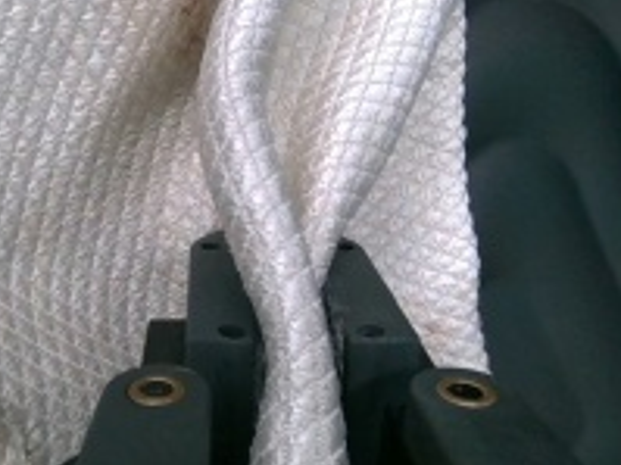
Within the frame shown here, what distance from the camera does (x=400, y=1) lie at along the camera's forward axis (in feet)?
0.38

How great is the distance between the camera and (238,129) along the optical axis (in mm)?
95

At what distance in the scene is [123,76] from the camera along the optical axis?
0.11m

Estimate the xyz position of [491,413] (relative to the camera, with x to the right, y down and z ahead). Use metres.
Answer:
(0.018, 0.018, 0.071)

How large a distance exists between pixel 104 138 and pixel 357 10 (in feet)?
0.16

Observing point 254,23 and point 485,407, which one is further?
point 254,23

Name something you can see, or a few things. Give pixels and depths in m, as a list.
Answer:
- white waffle-weave cloth (67, 113): 0.107 m

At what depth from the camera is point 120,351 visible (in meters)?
0.12

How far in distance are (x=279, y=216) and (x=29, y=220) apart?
0.150 ft

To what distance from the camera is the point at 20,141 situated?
10.3 cm

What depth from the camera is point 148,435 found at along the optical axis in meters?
0.06

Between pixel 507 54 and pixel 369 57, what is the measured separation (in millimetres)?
115

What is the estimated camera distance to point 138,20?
11.1 centimetres

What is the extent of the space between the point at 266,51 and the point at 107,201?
41mm

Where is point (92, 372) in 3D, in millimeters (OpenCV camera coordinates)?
(-41, 26, 121)

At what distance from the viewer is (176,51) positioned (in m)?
0.12
